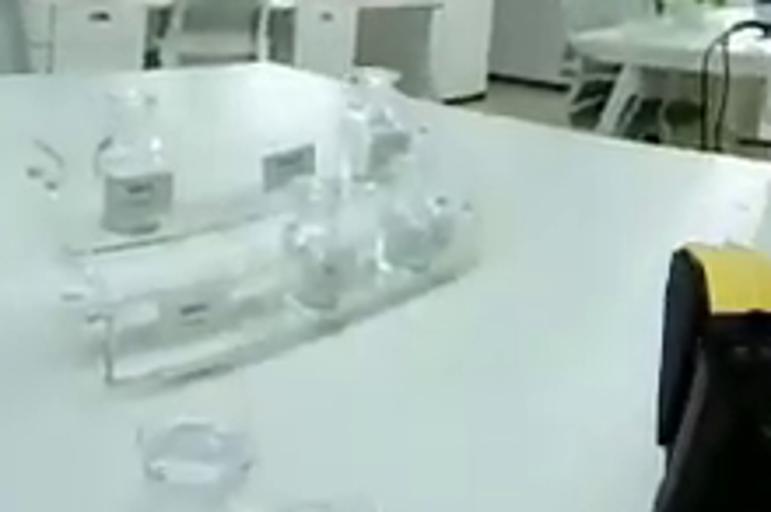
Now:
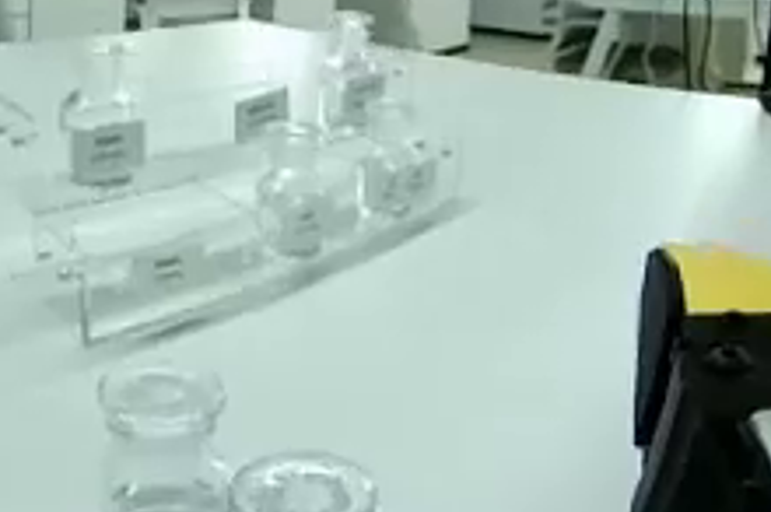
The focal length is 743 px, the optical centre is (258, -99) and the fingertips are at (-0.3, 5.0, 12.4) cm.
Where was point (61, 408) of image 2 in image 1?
[84, 444]
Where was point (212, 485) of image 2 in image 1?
out of view
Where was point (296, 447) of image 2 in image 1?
[321, 497]
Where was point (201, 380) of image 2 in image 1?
[233, 433]
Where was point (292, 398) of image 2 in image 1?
[314, 445]
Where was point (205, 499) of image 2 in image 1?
out of view
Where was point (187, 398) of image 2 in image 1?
[219, 448]
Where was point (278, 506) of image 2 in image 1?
out of view
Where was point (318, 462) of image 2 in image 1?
out of view
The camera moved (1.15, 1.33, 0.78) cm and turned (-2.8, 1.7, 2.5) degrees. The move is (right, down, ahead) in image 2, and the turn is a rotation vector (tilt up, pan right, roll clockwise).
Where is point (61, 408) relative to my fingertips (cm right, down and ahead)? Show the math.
Match in image 1: (84, 444)
Lens distortion: too large to triangulate
Depth by eye ~ 28.5 cm
Right of the camera ~ -9.4 cm
Down from the camera ~ 24.2 cm
Offset = (right, down, depth) - fingertips = (-9.4, 24.2, 28.5) - (-0.3, 5.0, 12.4) = (-9.1, 19.2, 16.1) cm
Is that point where the fingertips would close? no
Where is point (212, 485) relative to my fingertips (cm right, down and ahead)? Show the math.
Match in image 1: out of view, so can't triangulate
Depth by eye ~ 18.4 cm
Right of the camera ~ -1.5 cm
Down from the camera ~ 18.8 cm
Offset = (right, down, depth) - fingertips = (-1.5, 18.8, 18.4) - (-0.3, 5.0, 12.4) = (-1.2, 13.8, 6.0) cm
Is that point where the fingertips would close? no
